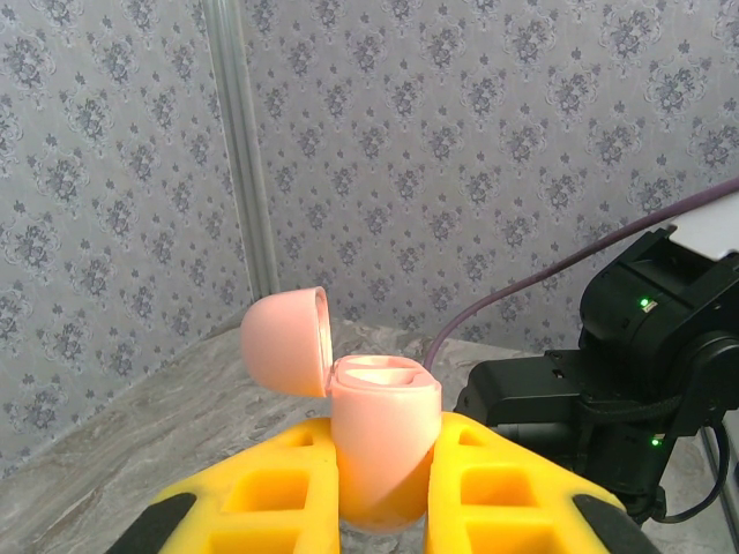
[request] Depth of the pale pink charging case at (380, 398) from the viewer?
[A] 14.4 centimeters
[B] 7.4 centimeters
[C] 28.1 centimeters
[reply] B
[request] depth of the point at (357, 301)
[A] 41.9 centimeters
[B] 85.8 centimeters
[C] 175.8 centimeters
[reply] B
[request] The point at (176, 45) further away than the point at (137, 443)?
[A] Yes
[B] No
[reply] A
